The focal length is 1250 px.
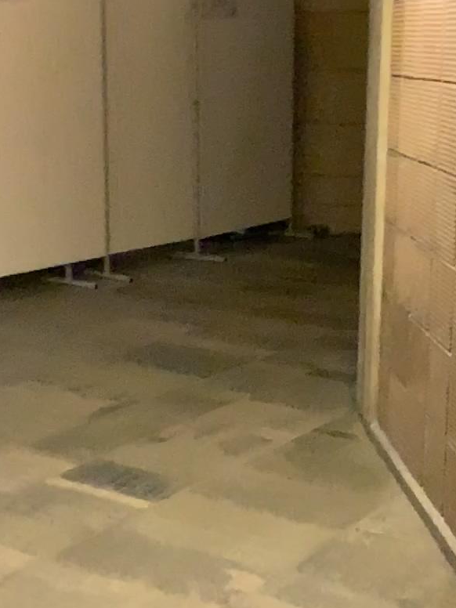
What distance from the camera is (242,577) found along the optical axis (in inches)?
134

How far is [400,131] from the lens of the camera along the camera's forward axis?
13.0 feet

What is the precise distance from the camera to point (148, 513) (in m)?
3.87

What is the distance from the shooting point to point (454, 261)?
11.2ft

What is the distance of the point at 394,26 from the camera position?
3.99 meters

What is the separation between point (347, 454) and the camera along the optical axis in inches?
174
